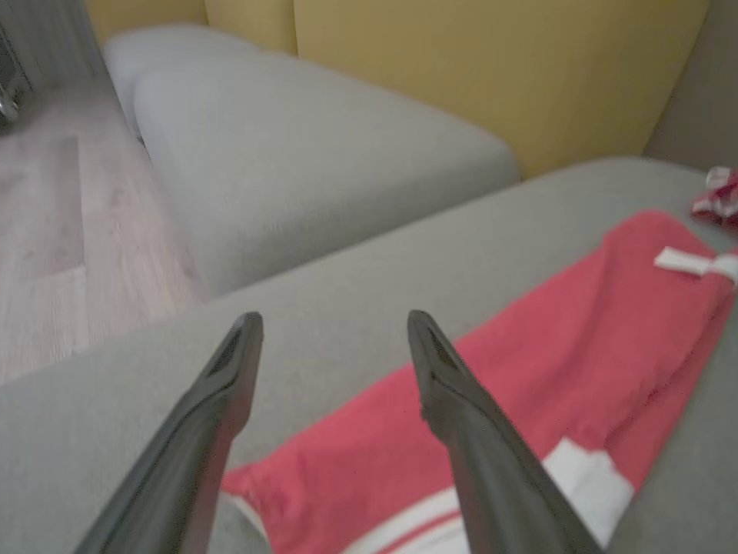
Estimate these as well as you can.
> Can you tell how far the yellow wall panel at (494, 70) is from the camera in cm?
73.9cm.
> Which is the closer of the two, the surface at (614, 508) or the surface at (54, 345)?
The surface at (614, 508).
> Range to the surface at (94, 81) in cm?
244.2cm.
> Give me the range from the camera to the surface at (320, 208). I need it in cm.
51.8cm.
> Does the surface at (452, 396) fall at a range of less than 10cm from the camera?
Yes.
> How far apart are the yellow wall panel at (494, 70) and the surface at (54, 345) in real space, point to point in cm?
104.9cm.
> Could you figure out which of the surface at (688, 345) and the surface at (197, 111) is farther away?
The surface at (197, 111).
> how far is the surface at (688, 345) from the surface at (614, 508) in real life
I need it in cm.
13.2cm.
